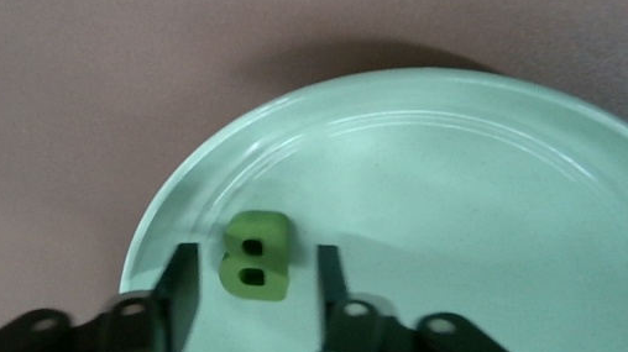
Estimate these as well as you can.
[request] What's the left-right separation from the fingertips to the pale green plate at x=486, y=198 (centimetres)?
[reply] 7.7 cm right
